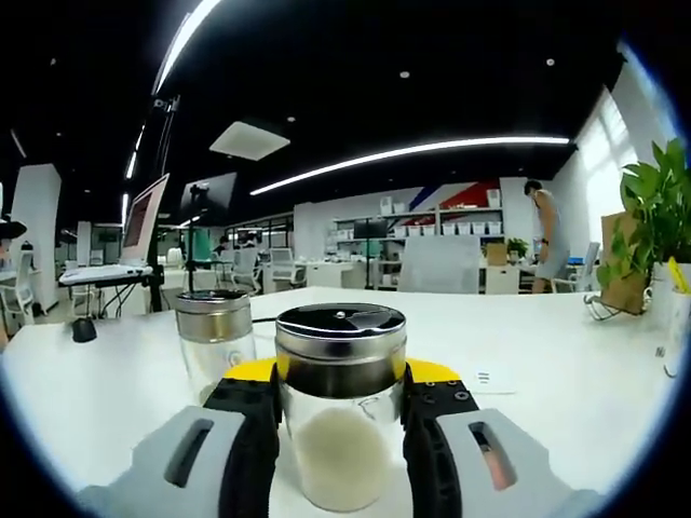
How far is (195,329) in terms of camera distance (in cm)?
10.9

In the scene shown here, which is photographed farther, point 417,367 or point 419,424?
point 417,367

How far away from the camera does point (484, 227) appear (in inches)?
155.74

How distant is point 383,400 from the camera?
0.235ft

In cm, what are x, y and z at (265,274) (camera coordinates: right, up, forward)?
(-138.1, -28.7, 386.1)

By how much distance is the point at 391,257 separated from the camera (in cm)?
526.9

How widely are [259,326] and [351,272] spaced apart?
11.561ft

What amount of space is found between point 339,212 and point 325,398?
5.460m

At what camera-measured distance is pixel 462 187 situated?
437.0 centimetres

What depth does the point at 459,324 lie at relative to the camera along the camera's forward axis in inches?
16.39

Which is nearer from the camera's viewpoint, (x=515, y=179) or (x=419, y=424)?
(x=419, y=424)

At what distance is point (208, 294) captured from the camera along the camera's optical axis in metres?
0.133

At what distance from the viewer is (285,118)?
2.511 m

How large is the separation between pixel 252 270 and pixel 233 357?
2.921 meters

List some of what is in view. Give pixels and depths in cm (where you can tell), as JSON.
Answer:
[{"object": "white worktop", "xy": [540, 356]}, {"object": "seasoning bottle", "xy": [341, 404], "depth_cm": 6.7}, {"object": "leafy potted plant", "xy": [653, 212]}, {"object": "small printed slip", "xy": [488, 378], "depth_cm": 20.1}]

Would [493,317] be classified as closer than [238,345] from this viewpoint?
No

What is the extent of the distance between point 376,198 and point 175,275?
4.627 metres

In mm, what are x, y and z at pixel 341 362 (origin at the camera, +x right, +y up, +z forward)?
(0, -33, 67)
